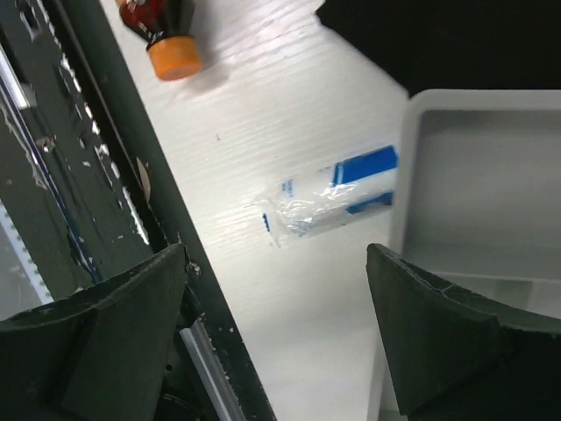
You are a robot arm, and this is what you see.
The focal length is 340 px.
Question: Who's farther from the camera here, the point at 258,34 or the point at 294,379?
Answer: point at 294,379

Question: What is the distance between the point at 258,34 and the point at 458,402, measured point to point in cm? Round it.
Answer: 22

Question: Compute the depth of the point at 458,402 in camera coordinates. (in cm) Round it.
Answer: 8

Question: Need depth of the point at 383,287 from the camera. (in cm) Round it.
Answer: 12

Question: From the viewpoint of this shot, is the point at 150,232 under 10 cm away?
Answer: No

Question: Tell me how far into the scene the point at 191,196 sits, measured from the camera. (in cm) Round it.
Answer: 25

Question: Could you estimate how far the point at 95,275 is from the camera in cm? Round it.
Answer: 28

